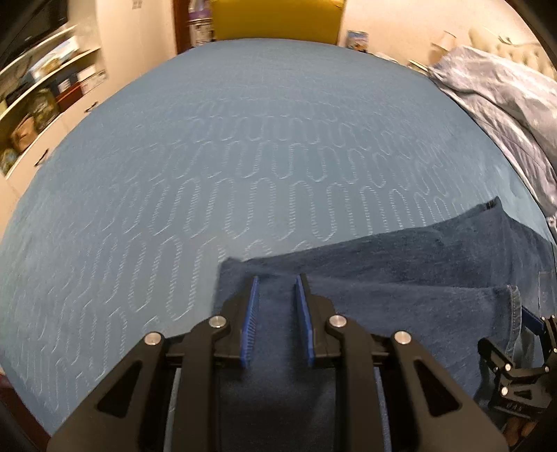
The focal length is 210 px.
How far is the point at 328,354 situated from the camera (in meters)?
0.067

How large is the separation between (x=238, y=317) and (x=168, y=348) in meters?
0.033

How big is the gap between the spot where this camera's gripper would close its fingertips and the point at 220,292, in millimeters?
37

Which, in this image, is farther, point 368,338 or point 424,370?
point 368,338

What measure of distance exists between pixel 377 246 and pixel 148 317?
0.171 meters

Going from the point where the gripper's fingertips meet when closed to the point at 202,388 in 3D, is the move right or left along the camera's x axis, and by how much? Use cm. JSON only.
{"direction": "left", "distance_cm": 2.1}

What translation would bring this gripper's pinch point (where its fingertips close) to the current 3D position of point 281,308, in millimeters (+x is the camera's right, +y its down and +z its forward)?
(3, 15, -1)

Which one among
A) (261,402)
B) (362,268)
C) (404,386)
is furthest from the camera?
(362,268)

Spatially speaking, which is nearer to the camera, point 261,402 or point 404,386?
point 404,386

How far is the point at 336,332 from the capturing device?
0.075 m

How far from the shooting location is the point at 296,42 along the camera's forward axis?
88.5cm

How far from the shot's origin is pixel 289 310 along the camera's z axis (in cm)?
12.8

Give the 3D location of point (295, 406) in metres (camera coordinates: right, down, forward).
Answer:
(0.011, 0.103, 0.094)

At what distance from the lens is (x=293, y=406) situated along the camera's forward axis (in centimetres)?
9.4

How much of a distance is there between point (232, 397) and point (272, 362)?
33mm

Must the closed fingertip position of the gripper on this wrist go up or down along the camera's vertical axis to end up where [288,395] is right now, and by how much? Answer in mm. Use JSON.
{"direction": "down", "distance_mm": 63}

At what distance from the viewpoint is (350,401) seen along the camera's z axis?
1.68 inches

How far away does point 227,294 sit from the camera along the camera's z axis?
0.133 metres

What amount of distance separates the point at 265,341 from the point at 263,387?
0.030 metres

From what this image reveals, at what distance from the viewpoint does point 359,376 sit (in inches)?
2.03

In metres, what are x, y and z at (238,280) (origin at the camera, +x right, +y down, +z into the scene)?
(-0.025, 0.034, 0.140)

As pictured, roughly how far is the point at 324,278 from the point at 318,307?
48 millimetres

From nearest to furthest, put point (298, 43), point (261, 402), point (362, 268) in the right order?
point (261, 402), point (362, 268), point (298, 43)

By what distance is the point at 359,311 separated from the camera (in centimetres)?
12.8

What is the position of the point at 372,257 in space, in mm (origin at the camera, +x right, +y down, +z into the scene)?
(68, 20, 143)

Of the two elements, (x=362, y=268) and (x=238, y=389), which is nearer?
(x=238, y=389)

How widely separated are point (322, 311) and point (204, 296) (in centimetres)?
8.1
